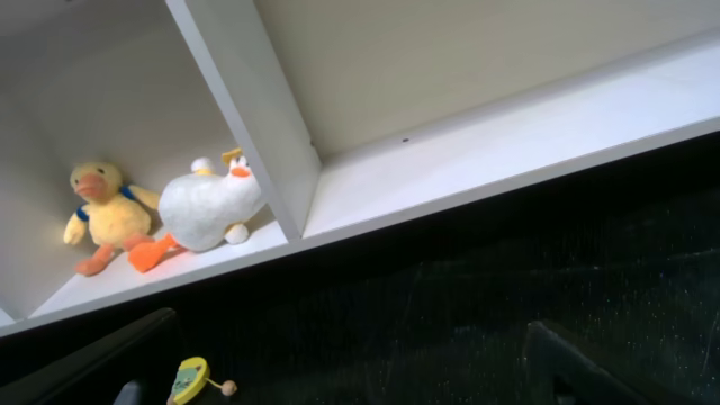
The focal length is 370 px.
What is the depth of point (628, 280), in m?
0.28
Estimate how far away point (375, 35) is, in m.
0.42
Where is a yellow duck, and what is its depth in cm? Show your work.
Pixel: (116, 217)
Edge pixels: (105, 267), (117, 168)
Size in the image = √((117 - 105)² + (267 - 168)²) = 100 px
Real size ≈ 11.7 cm
Depth = focal length × real size / size in the image = 370 × 11.7 / 100 = 43.3 cm
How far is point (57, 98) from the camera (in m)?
0.42
